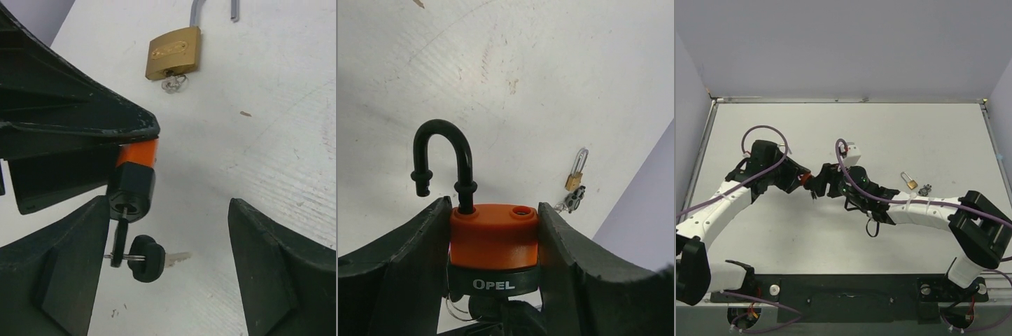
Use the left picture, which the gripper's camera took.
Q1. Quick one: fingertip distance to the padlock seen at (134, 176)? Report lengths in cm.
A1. 2.2 centimetres

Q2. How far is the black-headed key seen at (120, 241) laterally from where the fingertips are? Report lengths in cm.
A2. Left: 2.5 centimetres

